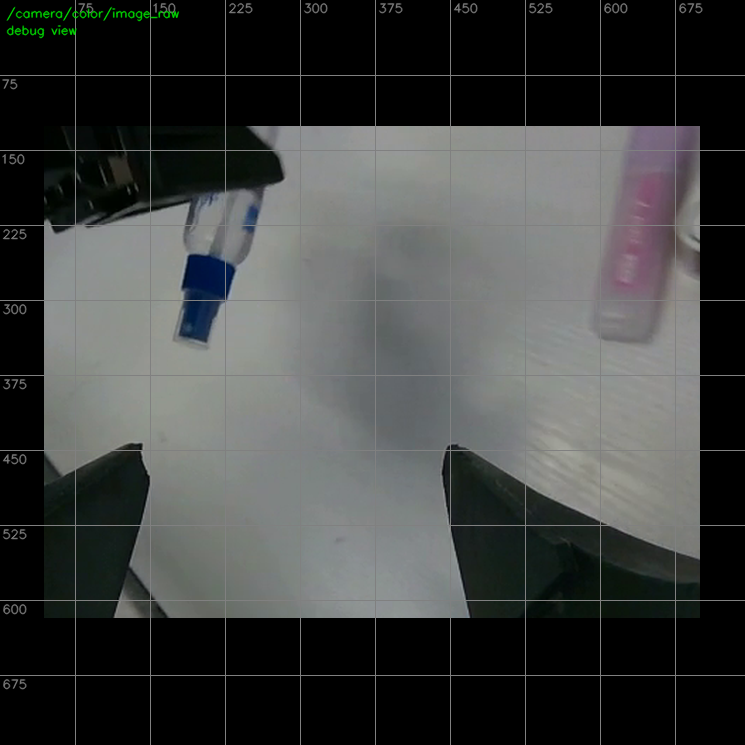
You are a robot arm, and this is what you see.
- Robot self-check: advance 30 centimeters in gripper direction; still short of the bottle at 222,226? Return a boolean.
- false
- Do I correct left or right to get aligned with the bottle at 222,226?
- left
